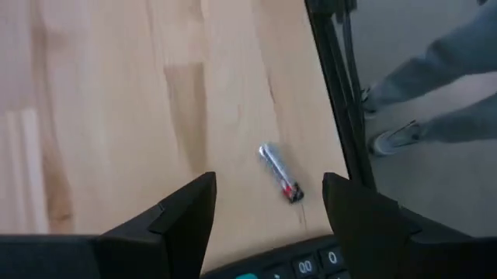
Prompt: How far do the fingertips need to slide left or right to match up with the black calculator located at (311, 266) in centimeters?
Response: right by 3.5 cm

Prompt: Determine the left-right offset of the small silvery battery located at (280, 172) from the fingertips. Answer in centimeters.
Response: right by 1.4 cm

Prompt: would 3.3 cm of forward travel leave the gripper short of the black calculator located at (311, 266)
Response: yes

Prompt: From the hand camera, give the black calculator located at (311, 266)'s vertical offset from the gripper centerline. Answer in centimeters.
Response: down by 9.3 cm

Prompt: how far ahead along the gripper direction is the small silvery battery located at (280, 172)
Answer in centimeters.
Response: approx. 8.1 cm

